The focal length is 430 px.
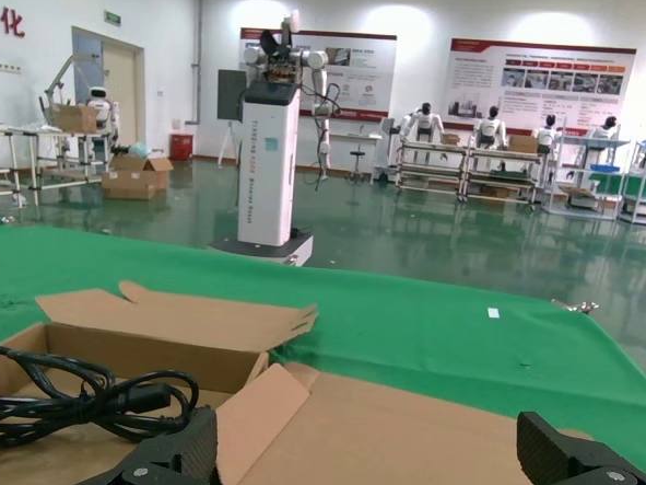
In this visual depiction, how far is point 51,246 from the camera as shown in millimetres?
837

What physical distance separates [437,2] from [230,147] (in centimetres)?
388.5

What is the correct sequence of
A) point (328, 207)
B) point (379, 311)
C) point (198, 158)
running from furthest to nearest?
point (198, 158) > point (328, 207) > point (379, 311)

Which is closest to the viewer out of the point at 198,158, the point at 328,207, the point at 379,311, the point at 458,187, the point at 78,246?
the point at 379,311

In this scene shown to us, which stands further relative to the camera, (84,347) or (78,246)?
(78,246)

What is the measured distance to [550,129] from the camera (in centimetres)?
601.5

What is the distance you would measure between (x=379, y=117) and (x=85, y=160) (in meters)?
4.137

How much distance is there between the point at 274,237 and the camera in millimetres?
2660

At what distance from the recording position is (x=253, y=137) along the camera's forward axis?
8.216 ft

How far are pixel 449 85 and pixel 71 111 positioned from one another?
5.045 metres

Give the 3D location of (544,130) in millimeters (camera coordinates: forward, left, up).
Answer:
(5900, -3121, 1569)

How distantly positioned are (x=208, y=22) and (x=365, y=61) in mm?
2643

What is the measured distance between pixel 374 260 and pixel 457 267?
0.668 meters

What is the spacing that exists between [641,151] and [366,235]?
416.2 cm

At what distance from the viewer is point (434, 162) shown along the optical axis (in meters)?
6.259

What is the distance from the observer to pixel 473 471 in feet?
1.157

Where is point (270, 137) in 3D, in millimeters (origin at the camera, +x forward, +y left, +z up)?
(2486, 301, 606)

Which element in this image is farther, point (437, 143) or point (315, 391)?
point (437, 143)

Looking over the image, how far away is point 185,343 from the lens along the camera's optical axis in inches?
17.61

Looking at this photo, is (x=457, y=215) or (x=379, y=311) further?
(x=457, y=215)

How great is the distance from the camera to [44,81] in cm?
507.0

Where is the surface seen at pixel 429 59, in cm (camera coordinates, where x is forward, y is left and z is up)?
(635.7, -159.2, 273.9)

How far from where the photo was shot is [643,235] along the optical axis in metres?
4.831
